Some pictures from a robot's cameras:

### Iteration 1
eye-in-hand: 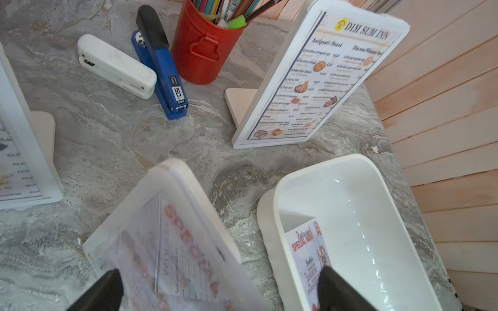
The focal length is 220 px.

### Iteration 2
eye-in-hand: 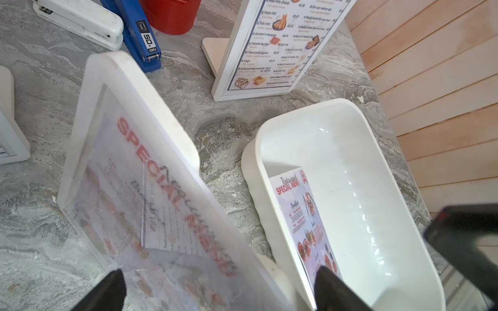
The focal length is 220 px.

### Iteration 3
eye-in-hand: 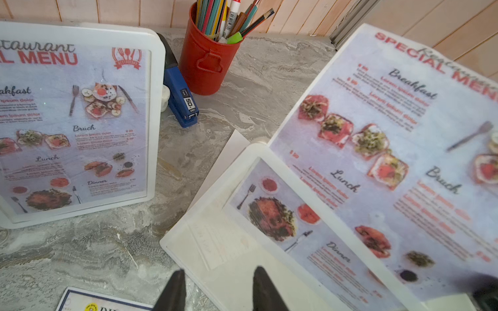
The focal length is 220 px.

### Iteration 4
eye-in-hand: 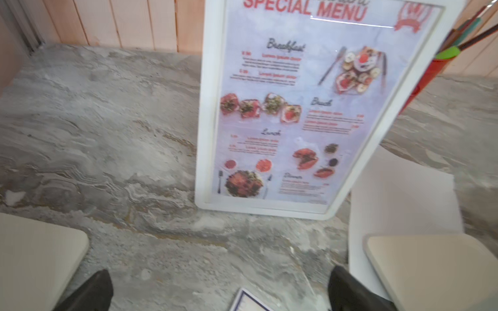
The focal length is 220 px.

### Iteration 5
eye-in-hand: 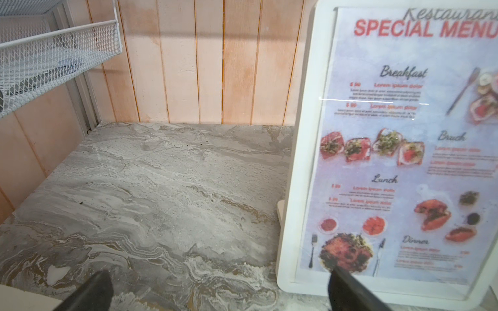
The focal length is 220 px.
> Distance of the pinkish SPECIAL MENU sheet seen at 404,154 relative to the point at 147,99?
Approx. 41.5 cm
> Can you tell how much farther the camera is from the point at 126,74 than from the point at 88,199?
Approx. 13.2 cm
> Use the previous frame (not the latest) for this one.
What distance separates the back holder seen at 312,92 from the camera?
Approx. 18.4 cm
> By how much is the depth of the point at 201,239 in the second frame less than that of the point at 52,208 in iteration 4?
12.4 cm
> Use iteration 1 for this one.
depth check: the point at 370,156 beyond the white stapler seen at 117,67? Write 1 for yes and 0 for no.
1
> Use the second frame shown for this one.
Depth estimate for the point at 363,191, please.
Approx. 43.0 cm
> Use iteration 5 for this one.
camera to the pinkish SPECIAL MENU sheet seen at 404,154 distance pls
Approx. 16.8 cm
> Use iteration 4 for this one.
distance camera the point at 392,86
Approx. 18.8 cm
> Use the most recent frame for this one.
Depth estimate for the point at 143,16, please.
Approx. 35.3 cm
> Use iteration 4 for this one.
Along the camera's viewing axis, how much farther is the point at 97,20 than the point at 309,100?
Approx. 17.9 cm
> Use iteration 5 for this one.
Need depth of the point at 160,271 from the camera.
Approx. 20.3 cm
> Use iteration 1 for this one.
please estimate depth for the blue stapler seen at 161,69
Approx. 29.3 cm
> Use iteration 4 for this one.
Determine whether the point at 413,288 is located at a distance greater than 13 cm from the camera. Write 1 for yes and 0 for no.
1
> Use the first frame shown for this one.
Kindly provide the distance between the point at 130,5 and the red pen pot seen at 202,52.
Approx. 17.3 cm
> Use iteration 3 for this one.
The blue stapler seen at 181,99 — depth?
Approx. 34.2 cm
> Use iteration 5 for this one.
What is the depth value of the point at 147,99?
Approx. 42.3 cm
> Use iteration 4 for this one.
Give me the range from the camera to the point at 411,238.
Approx. 29.3 cm
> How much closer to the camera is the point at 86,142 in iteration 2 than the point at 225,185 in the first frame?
22.7 cm
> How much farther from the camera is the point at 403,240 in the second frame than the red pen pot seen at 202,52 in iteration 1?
10.5 cm
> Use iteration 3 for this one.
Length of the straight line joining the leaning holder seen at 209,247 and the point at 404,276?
Approx. 16.0 cm
